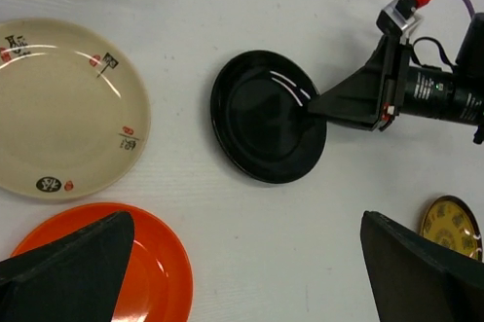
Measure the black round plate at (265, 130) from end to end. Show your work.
True size ≈ 14.6 cm
Endpoints: (249, 51), (285, 182)
Size in the image = √((285 − 249)² + (182 − 51)²) = 136 px
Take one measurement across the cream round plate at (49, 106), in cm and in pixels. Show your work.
True size ≈ 15.0 cm
Endpoints: (48, 19), (48, 198)
Size in the image = 198 − 19 = 179 px
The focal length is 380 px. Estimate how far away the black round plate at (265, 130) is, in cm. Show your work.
Depth = focal length × true size ÷ size in the image = 380 × 14.6 ÷ 136 = 40.8 cm
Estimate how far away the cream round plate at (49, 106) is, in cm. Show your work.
Depth = focal length × true size ÷ size in the image = 380 × 15.0 ÷ 179 = 31.8 cm
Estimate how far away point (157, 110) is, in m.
0.367
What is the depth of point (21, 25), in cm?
30.4
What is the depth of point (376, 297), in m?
0.131
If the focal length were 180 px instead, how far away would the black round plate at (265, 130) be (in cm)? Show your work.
Depth = focal length × true size ÷ size in the image = 180 × 14.6 ÷ 136 = 19.3 cm
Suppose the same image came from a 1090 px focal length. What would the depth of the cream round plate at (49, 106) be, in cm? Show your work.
Depth = focal length × true size ÷ size in the image = 1090 × 15.0 ÷ 179 = 91.3 cm
